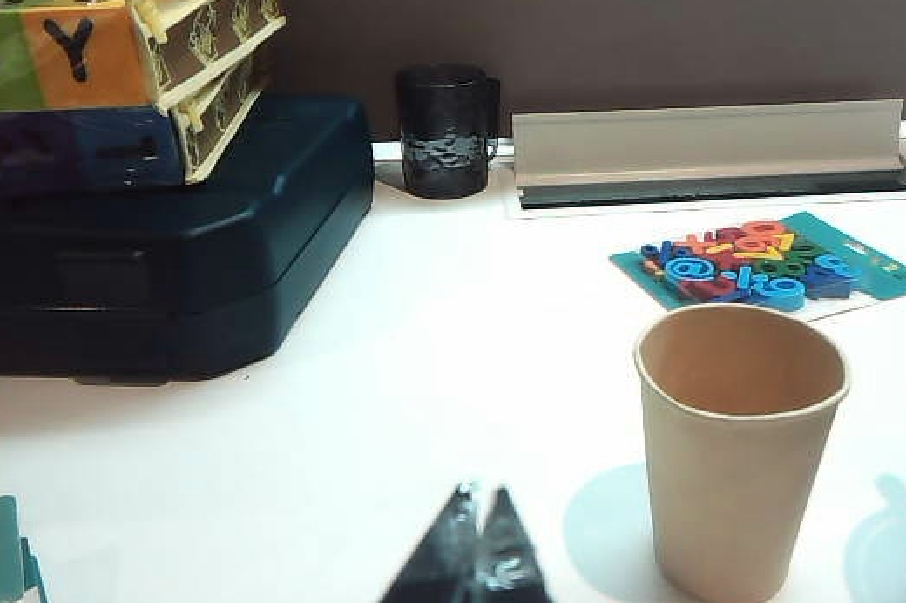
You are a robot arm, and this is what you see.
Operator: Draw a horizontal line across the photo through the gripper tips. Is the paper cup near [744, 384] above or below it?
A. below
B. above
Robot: B
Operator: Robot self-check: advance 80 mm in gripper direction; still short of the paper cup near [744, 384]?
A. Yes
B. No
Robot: A
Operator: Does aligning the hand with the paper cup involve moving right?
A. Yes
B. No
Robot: A
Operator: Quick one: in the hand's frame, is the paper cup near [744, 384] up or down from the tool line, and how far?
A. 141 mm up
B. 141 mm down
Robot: B
